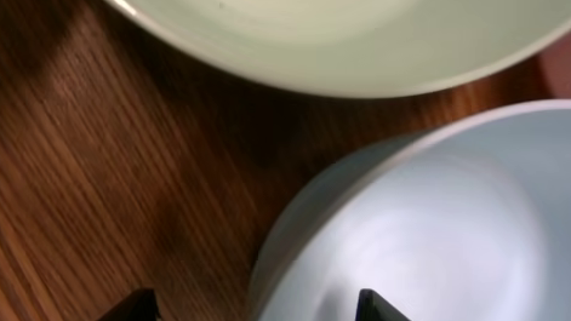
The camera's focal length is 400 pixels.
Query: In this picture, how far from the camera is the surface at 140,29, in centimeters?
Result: 9.7 centimeters.
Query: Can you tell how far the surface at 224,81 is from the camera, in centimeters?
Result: 10.4 centimeters.
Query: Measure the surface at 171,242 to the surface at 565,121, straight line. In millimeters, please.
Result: 96 millimeters.
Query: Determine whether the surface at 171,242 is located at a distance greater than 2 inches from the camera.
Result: Yes.
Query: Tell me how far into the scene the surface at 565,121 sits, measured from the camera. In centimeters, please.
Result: 8.0 centimeters.
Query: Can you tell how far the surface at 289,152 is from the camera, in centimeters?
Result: 11.1 centimeters.
